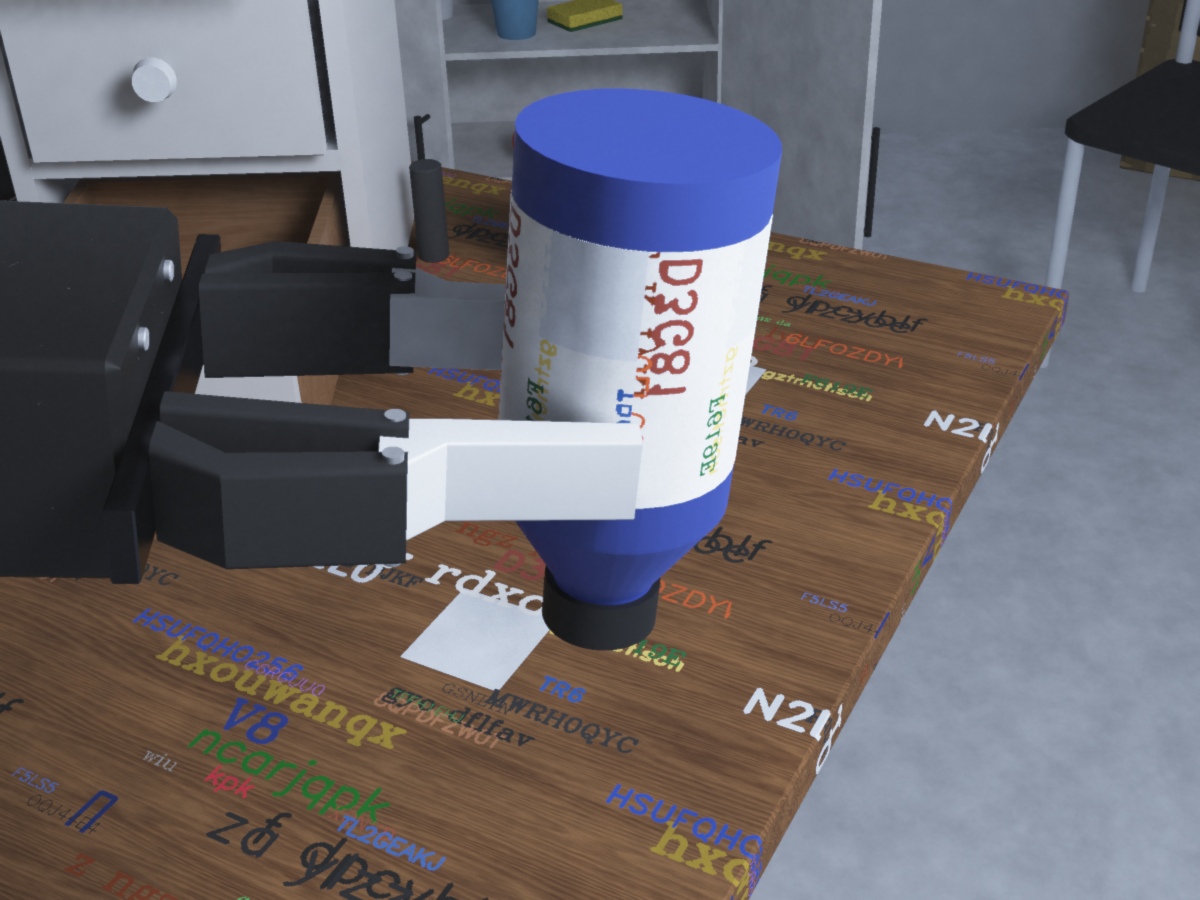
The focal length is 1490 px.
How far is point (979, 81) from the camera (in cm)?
354.6
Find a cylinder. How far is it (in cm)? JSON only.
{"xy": [429, 210], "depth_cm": 117.9}
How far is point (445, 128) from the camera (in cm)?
216.9
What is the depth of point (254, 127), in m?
0.979
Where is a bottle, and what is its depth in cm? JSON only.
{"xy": [634, 324], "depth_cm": 31.3}
